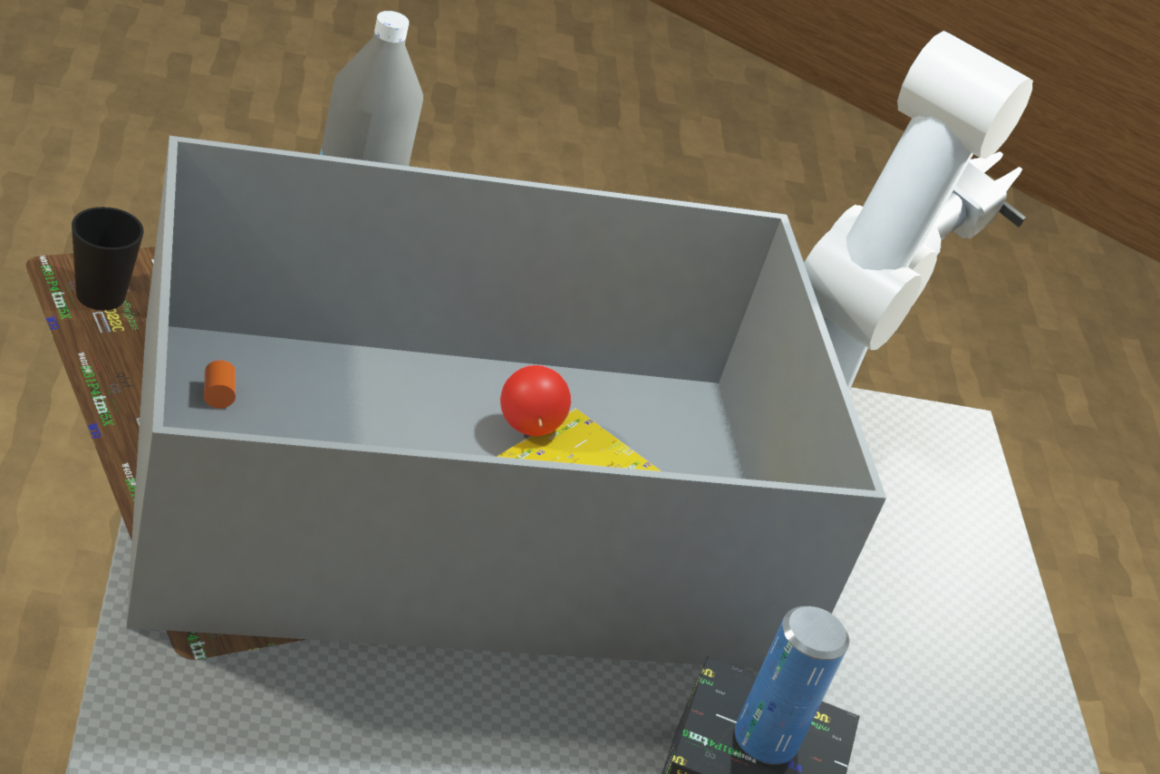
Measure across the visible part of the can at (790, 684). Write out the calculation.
Actual size ≈ 5.2 cm
Opposite edges: (760, 670), (822, 700)
Size in pixels = sqrt((822 - 760)^2 + (700 - 670)^2) = 69 px
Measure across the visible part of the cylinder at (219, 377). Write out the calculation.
Actual size ≈ 4.6 cm
Opposite edges: (219, 360), (219, 408)
Size in pixels = 408 - 360 = 48 px
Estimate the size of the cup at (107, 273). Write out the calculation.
Actual size ≈ 10.0 cm
Opposite edges: (107, 207), (107, 309)
Size in pixels = 309 - 207 = 102 px
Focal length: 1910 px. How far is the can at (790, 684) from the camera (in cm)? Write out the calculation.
Distance from the camera = focal length * actual size / size in pixels = 1910 * 5.2 / 69 = 143.9 cm
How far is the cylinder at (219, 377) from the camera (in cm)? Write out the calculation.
Distance from the camera = focal length * actual size / size in pixels = 1910 * 4.6 / 48 = 183.0 cm
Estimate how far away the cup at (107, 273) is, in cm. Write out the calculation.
Distance from the camera = focal length * actual size / size in pixels = 1910 * 10.0 / 102 = 187.3 cm
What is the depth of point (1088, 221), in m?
4.344
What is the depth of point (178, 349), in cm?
184.7
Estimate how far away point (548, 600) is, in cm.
161.8
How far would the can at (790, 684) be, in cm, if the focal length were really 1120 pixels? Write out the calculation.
Distance from the camera = focal length * actual size / size in pixels = 1120 * 5.2 / 69 = 84.4 cm
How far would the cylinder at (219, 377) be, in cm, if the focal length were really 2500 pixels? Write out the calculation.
Distance from the camera = focal length * actual size / size in pixels = 2500 * 4.6 / 48 = 239.6 cm
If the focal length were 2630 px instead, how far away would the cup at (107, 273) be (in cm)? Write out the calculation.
Distance from the camera = focal length * actual size / size in pixels = 2630 * 10.0 / 102 = 257.8 cm
